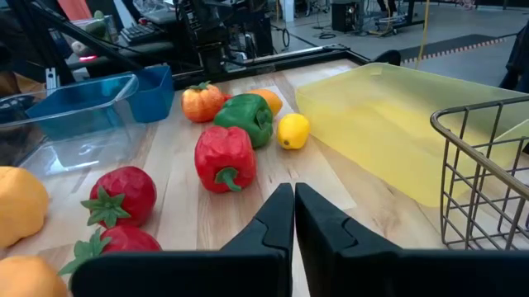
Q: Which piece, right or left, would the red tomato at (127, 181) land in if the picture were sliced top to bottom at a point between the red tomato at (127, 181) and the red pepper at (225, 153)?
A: left
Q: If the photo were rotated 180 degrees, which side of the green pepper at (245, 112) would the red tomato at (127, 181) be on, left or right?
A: right
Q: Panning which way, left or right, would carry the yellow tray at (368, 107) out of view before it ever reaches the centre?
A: left
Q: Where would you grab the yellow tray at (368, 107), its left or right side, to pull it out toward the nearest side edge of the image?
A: right
